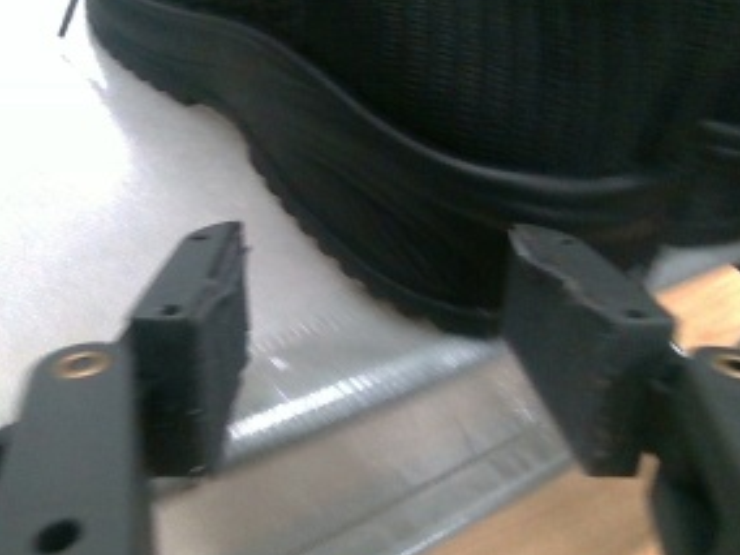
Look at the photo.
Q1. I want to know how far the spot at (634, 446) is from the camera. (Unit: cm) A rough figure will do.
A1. 9 centimetres

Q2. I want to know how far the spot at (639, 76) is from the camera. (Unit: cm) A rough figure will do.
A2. 13 centimetres

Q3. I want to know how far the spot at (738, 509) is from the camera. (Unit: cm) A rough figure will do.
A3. 6 centimetres

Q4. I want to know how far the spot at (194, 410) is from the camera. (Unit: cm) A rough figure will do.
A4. 8 centimetres

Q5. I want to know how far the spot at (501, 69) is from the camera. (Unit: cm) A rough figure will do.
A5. 13 centimetres

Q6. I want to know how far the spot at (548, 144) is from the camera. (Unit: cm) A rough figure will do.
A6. 13 centimetres

